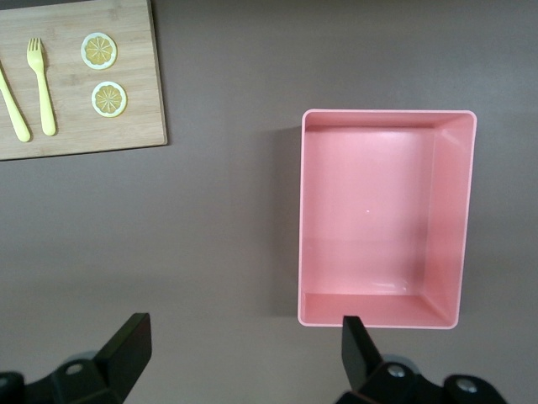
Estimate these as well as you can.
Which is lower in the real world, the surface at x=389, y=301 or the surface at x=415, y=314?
the surface at x=389, y=301
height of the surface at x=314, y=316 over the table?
84 mm
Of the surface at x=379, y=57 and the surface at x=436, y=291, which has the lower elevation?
the surface at x=379, y=57
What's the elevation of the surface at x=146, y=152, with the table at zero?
0 mm
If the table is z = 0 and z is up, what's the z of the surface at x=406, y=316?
74 mm
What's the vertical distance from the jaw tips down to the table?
409 mm
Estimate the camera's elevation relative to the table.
563 mm
